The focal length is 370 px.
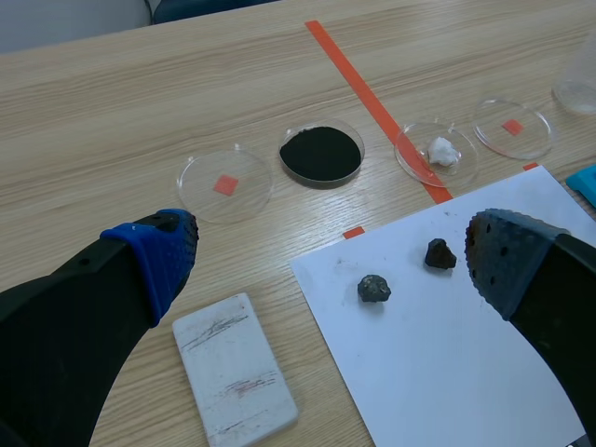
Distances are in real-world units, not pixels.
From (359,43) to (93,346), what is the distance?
0.506 metres

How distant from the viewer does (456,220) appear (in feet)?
1.145

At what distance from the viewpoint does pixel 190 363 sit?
0.259m

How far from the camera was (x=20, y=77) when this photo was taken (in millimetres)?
420

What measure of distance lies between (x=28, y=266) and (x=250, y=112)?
0.259 m

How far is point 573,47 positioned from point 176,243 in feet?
2.062

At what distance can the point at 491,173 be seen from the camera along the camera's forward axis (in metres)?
0.381

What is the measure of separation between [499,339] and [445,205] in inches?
5.15

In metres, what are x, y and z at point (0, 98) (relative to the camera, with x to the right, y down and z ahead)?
(-0.333, -0.146, 0.402)

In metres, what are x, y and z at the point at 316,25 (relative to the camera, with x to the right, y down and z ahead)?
(0.020, -0.281, 0.498)

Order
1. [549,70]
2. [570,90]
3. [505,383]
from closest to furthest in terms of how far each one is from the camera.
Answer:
[505,383] < [570,90] < [549,70]

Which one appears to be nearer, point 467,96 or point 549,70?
point 467,96

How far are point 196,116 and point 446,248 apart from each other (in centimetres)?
29.1

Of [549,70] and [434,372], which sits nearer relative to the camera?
[434,372]

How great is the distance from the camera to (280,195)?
1.160 feet

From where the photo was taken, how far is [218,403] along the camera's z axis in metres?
0.247

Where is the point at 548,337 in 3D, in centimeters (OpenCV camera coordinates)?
(5.6, 2.4, 8.1)

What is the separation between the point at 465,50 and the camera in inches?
19.20

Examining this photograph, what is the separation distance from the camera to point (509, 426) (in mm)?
261

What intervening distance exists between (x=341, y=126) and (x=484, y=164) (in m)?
0.158

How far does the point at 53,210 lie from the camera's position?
0.332 meters

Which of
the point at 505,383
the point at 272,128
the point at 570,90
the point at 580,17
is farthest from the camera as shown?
the point at 580,17

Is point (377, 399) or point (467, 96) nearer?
point (377, 399)
